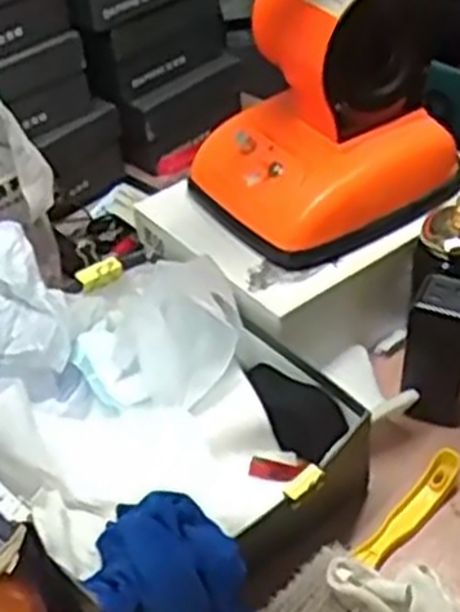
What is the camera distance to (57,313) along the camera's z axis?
0.827 metres

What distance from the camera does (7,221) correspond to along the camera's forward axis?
2.718 feet

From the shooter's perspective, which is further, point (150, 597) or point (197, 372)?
point (197, 372)

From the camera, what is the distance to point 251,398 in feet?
2.611

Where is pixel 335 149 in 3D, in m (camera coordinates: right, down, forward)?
(0.093, -0.137, 0.840)

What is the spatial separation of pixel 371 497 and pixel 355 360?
13.7 cm

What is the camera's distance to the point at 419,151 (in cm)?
90.8

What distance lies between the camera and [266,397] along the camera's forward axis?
2.626 ft

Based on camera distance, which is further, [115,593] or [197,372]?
[197,372]

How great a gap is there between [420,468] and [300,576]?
16.1 cm

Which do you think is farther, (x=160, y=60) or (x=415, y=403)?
(x=160, y=60)

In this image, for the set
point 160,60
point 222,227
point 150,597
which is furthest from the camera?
point 160,60

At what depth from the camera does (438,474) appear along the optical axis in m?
0.774

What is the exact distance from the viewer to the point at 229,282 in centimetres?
82.5

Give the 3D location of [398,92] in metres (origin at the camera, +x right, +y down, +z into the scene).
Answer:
(0.151, -0.191, 0.856)

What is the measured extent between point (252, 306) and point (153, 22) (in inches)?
16.66

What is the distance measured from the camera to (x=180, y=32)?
44.02 inches

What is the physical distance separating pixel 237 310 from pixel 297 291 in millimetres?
58

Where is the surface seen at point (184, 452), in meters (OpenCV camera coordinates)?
(-0.037, 0.118, 0.761)

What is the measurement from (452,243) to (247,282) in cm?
18.0

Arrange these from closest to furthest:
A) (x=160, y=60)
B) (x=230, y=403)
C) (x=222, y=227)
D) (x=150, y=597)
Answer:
(x=150, y=597) < (x=230, y=403) < (x=222, y=227) < (x=160, y=60)

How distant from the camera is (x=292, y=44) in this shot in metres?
0.827

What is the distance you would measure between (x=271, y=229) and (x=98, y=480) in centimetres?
27.5
